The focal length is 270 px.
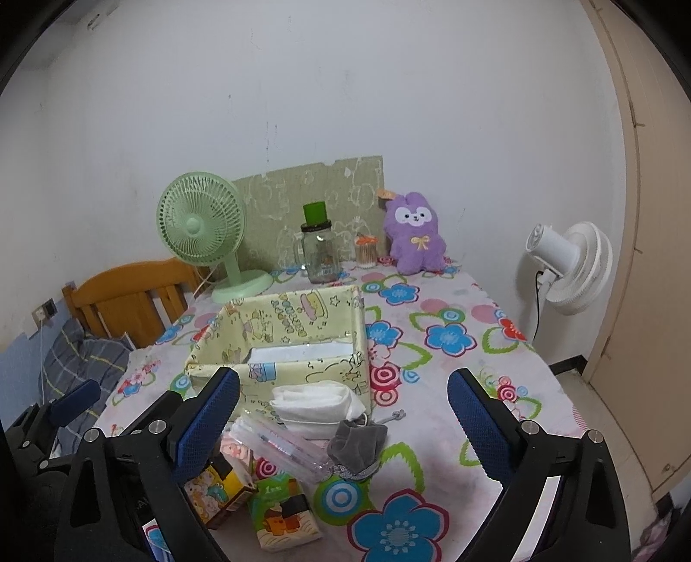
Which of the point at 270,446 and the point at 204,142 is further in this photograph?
the point at 204,142

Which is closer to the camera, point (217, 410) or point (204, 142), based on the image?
point (217, 410)

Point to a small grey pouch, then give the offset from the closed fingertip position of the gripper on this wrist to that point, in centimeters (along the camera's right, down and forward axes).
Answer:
(358, 443), offset (1.1, 8.5, 6.6)

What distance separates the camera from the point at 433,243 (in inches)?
23.09

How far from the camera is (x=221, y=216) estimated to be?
48.0 centimetres

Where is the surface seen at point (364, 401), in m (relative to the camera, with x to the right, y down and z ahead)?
(0.021, 0.110, 0.260)

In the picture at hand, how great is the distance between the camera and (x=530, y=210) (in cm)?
66.4

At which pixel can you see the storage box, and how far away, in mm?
[285,341], 398 mm

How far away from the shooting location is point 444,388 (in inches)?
11.55

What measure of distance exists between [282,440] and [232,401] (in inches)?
6.08

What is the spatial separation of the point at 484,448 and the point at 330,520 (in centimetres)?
18.8

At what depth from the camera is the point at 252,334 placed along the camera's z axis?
1.299ft

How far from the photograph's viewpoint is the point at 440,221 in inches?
27.38

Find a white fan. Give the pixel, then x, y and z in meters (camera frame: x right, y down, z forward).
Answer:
(570, 268), at (0.627, -0.077, 0.534)

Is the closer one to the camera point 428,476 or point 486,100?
point 428,476

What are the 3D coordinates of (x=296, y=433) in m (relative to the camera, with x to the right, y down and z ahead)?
(-0.046, 0.136, 0.236)

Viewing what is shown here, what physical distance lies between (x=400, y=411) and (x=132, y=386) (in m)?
0.45

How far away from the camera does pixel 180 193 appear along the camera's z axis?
17.60 inches

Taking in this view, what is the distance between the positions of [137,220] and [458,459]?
40.10 inches

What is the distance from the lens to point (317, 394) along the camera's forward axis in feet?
0.69
